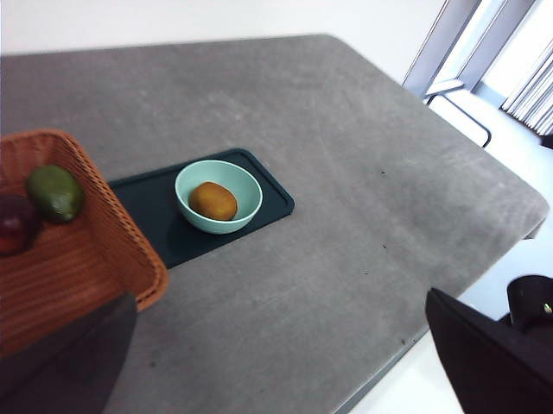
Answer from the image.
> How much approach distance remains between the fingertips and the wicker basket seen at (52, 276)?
28.2 centimeters.
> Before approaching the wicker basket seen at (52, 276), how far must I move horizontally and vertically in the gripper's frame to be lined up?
Left: 26.0 centimeters; down: 15.6 centimeters.
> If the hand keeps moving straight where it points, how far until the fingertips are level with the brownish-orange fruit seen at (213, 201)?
40.3 centimeters.
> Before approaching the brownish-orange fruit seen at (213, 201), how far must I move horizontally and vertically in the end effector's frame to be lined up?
Left: 9.6 centimeters; down: 11.0 centimeters.
